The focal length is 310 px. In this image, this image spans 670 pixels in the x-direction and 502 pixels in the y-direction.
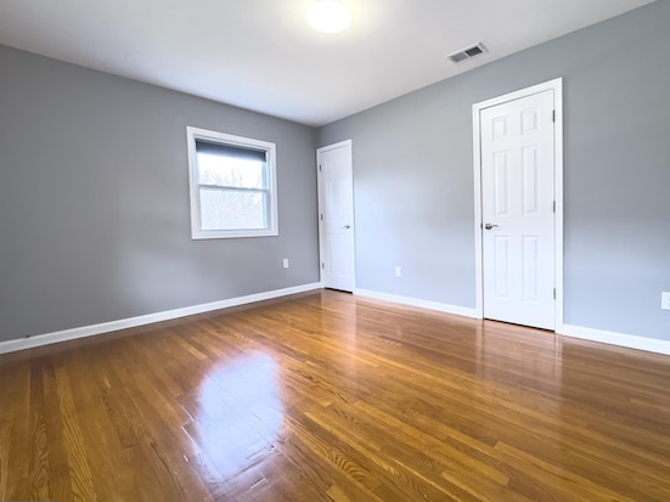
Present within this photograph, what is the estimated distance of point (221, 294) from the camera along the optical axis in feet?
12.8

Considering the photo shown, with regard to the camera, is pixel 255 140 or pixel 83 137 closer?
pixel 83 137

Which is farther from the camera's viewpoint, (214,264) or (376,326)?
(214,264)

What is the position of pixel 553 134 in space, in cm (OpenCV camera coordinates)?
(187, -99, 246)

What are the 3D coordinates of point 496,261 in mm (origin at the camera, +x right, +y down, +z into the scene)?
(1600, 104, 2917)

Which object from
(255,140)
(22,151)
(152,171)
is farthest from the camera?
(255,140)

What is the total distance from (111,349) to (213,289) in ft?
4.07

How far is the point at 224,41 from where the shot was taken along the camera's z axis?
98.8 inches

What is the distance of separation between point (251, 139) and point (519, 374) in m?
3.85

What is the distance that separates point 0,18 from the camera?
2.27 meters

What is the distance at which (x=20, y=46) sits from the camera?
263cm

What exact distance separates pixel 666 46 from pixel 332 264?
3990 mm

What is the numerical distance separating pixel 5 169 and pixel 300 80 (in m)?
2.62

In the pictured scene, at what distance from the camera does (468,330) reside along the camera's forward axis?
2.76 meters

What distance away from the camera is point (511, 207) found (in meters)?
2.77

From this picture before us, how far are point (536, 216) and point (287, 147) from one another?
330cm

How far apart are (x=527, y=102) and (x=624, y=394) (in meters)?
2.34

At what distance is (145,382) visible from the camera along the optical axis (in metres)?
2.09

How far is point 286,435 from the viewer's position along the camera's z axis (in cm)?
149

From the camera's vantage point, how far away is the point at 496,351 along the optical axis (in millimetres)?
2267

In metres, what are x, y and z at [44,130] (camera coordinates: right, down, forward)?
(-2.49, -1.05, 2.80)

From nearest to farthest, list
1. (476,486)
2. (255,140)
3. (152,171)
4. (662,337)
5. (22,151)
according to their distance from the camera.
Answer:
(476,486)
(662,337)
(22,151)
(152,171)
(255,140)

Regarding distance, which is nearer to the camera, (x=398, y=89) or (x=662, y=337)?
(x=662, y=337)
